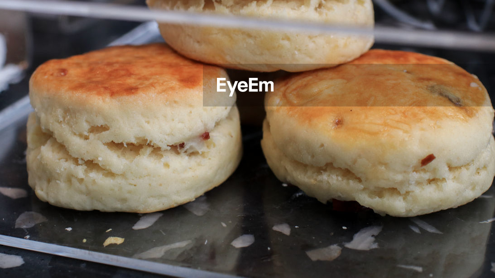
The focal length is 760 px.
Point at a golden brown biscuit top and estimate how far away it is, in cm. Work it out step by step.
Location: (381, 91)
Edge pixels: (266, 96), (483, 89)
Apparent span = sqrt((483 - 266)^2 + (96 - 89)^2) = 217 px
Physical span ≈ 6.2 cm
Distance = focal length * physical span / apparent span = 760 * 6.2 / 217 = 21.7 cm
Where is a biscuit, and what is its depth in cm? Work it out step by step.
Location: (383, 133)
Edge pixels: (265, 125), (494, 141)
Apparent span = sqrt((494 - 265)^2 + (141 - 125)^2) = 230 px
Physical span ≈ 6.3 cm
Distance = focal length * physical span / apparent span = 760 * 6.3 / 230 = 20.8 cm
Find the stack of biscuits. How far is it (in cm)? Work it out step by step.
Location: (308, 109)
Edge pixels: (30, 92), (486, 95)
Apparent span = sqrt((486 - 30)^2 + (95 - 92)^2) = 456 px
Physical span ≈ 12.8 cm
Distance = focal length * physical span / apparent span = 760 * 12.8 / 456 = 21.3 cm
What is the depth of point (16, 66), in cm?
29.4
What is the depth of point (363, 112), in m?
0.207
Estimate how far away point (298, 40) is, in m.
0.217
